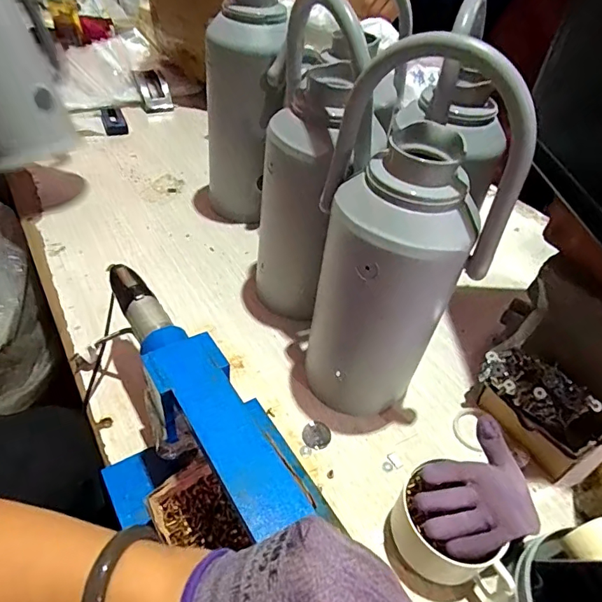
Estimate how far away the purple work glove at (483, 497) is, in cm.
47.3
